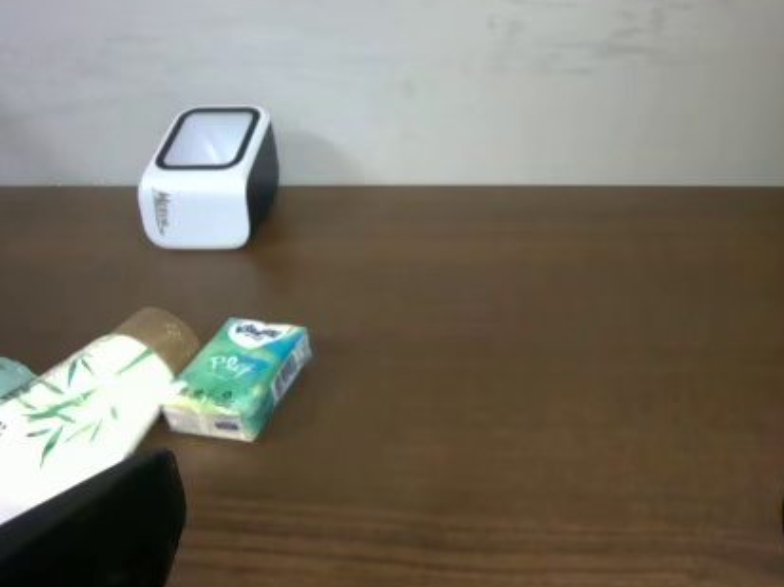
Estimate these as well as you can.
From the fingertips, the distance to the small green tissue pack at (230, 388) comes to 10.5 in.
